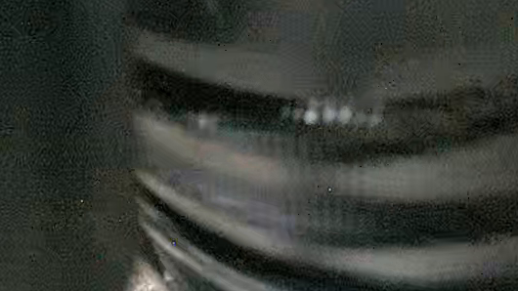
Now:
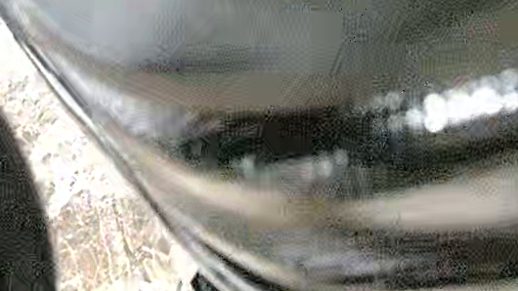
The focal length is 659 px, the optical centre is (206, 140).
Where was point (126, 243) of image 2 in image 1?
hidden
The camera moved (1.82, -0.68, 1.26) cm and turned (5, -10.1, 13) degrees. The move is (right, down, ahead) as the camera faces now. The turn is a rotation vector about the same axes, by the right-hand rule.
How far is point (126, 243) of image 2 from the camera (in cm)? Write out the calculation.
Match in image 1: hidden, so can't triangulate
Depth ≈ 27.5 cm
